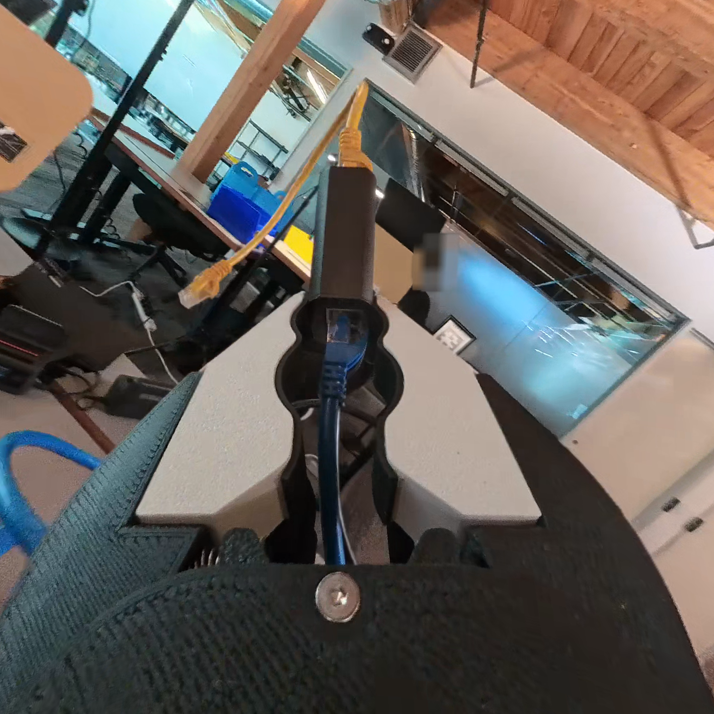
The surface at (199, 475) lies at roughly 0.07 m from the camera.
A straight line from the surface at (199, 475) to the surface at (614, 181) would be 4.29 m long.
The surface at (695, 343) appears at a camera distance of 3.46 m.
